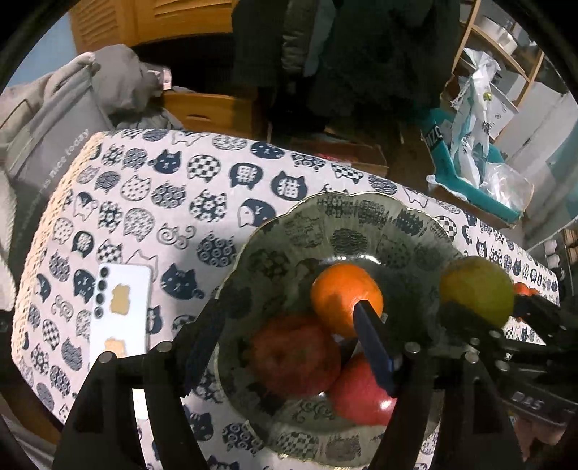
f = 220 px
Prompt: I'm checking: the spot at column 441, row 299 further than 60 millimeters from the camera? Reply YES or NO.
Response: YES

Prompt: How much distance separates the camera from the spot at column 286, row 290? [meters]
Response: Somewhere near 0.214 meters.

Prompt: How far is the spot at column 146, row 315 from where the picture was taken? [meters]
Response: About 0.175 meters.

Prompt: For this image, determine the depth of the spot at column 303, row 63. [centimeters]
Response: The depth is 32.8 centimeters.

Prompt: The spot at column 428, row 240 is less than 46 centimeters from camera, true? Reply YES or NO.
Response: YES

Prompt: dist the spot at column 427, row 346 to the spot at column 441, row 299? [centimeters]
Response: Roughly 10.4 centimeters in a straight line.

